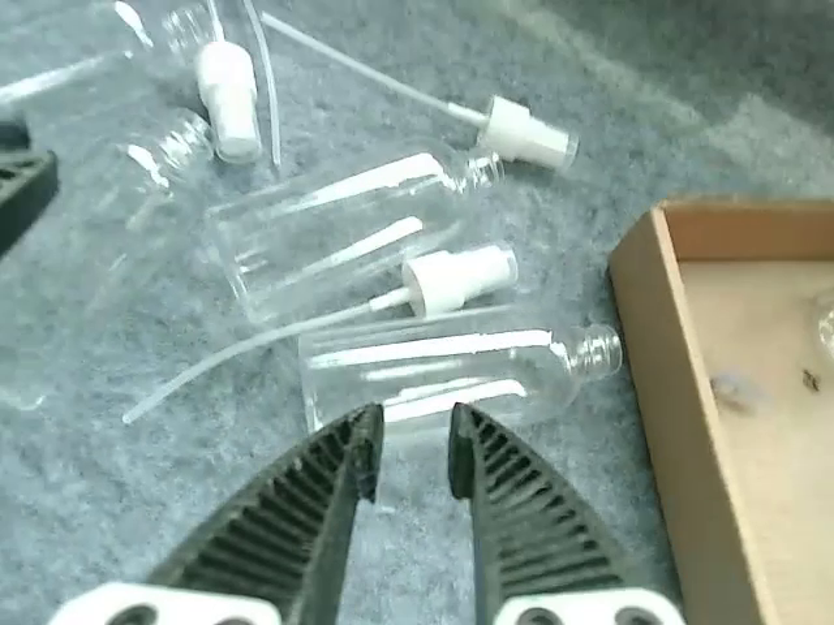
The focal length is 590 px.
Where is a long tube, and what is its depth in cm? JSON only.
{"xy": [476, 117], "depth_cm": 25.2}
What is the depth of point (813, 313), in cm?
26.0
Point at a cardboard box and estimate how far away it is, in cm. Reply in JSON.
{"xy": [719, 279], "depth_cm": 25.9}
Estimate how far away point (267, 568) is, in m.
0.079
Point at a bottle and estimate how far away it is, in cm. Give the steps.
Position in the image: (497, 358)
Edge pixels: (303, 382), (621, 354)
Span in the image = √((621 − 303)² + (382 − 354)²) = 319 px
Actual span ≈ 12.5 cm
Depth = focal length × actual span / span in the image = 590 × 12.5 / 319 = 23.1 cm
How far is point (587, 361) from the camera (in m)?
0.235
